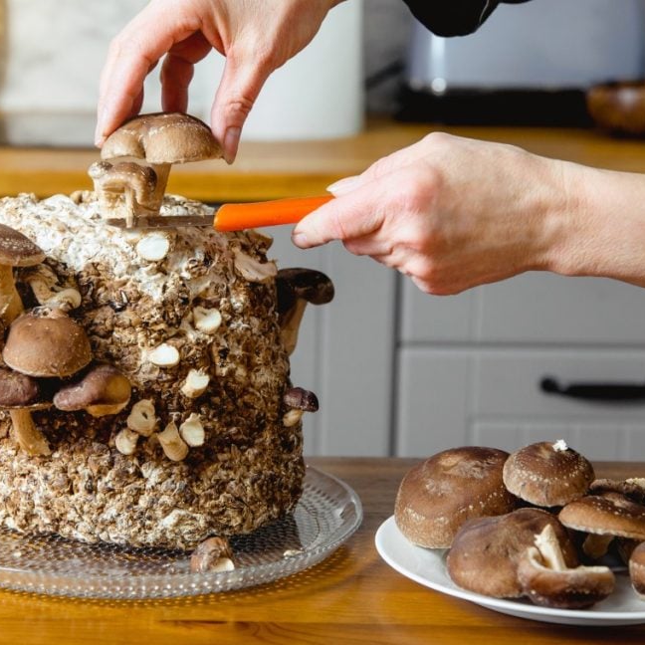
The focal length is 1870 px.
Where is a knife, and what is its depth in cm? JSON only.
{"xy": [244, 214], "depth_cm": 104.5}
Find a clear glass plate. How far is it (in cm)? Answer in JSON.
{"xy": [104, 569], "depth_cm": 101.6}
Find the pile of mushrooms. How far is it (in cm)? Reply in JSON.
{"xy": [581, 526], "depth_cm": 92.4}
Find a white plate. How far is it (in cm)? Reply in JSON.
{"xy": [597, 614], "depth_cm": 91.8}
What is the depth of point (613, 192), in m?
1.053
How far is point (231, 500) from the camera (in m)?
1.071
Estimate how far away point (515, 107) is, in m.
2.138
